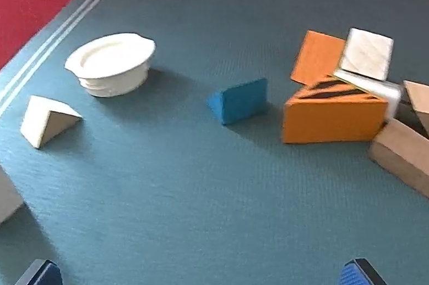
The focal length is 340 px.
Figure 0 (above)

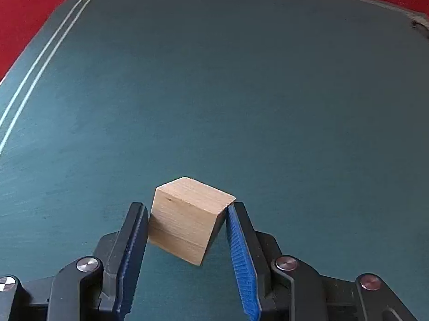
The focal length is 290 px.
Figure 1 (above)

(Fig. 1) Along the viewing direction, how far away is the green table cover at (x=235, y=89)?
~9.4 in

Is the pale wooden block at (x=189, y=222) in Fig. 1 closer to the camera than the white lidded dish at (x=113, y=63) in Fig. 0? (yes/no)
yes

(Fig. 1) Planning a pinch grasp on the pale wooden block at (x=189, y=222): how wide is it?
~1.2 in

